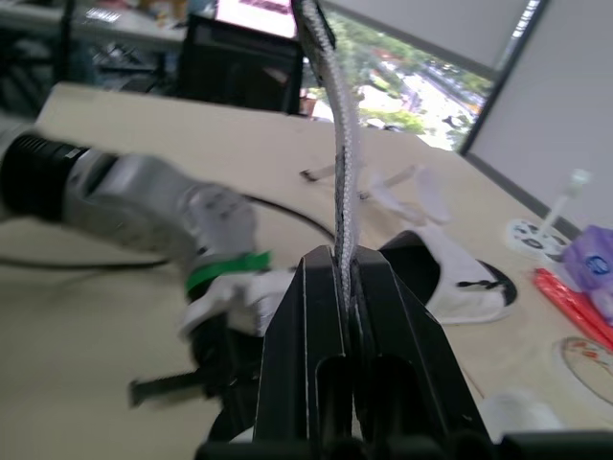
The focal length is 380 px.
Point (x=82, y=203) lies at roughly 22 cm from the camera.
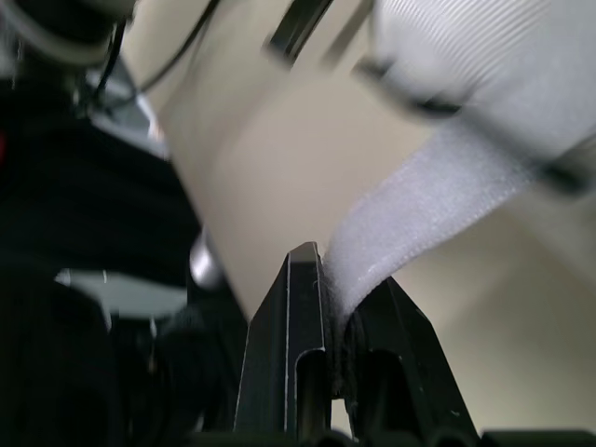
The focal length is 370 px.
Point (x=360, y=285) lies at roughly 7 cm from the camera.
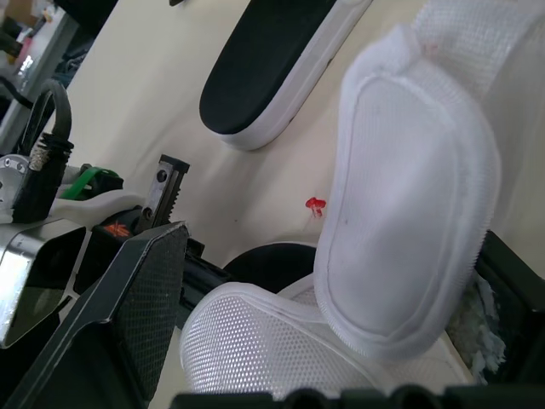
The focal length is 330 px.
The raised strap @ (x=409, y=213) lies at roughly 7 cm from the camera.
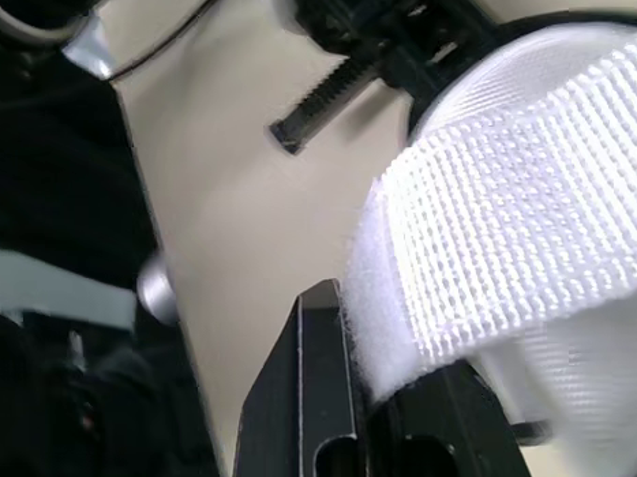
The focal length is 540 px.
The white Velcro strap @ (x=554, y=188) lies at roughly 6 cm from the camera.
